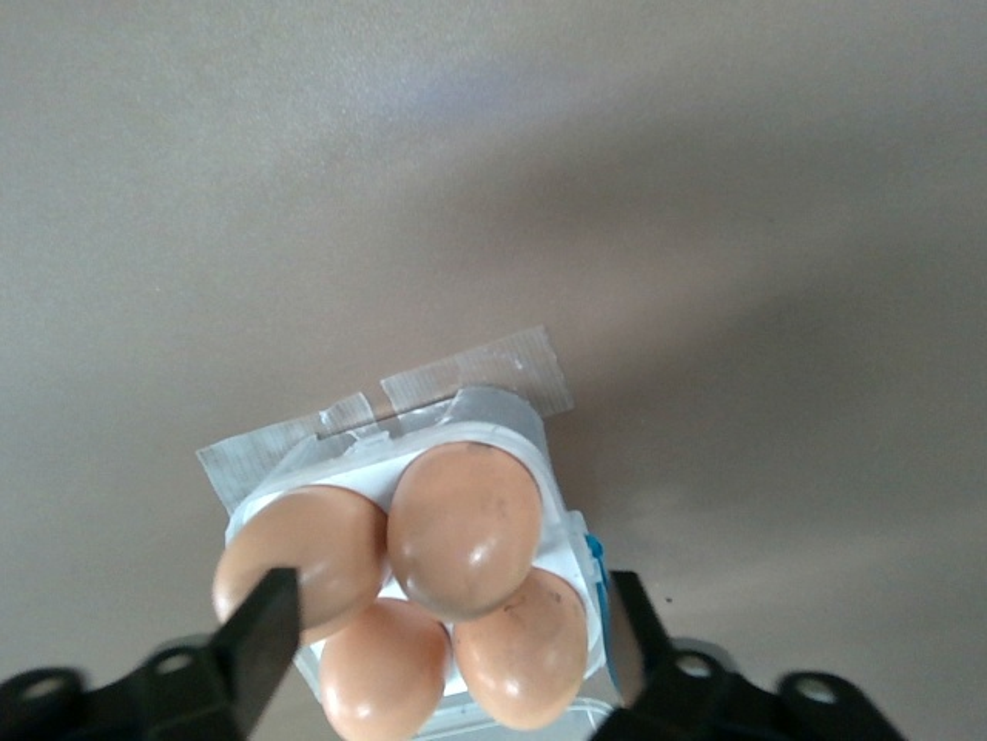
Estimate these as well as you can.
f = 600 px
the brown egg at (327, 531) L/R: left
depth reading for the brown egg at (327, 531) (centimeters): 15.4
